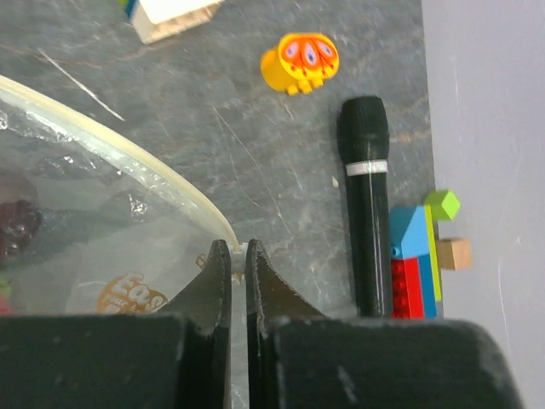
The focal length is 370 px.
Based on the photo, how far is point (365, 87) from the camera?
392mm

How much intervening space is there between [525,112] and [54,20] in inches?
17.02

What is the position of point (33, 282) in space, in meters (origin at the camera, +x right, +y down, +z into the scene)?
(-0.103, 0.034, 0.150)

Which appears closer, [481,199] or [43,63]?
[43,63]

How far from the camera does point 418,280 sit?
363mm

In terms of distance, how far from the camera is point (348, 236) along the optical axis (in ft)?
1.196

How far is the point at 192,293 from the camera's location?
3.49 inches

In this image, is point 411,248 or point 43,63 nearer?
point 43,63

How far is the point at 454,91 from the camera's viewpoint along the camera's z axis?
17.70 inches

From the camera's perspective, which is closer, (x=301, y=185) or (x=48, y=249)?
(x=48, y=249)

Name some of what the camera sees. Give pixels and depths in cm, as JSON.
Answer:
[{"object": "bag", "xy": [56, 196], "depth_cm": 14.2}]

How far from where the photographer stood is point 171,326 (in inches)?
1.29

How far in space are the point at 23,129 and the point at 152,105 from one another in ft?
0.493

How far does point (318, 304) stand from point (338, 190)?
0.109 meters

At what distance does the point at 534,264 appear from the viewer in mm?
384

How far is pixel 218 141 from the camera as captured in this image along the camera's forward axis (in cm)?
30.1

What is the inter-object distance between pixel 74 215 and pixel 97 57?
0.163 meters

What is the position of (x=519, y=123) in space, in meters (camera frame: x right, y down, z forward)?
(0.251, -0.082, 0.393)
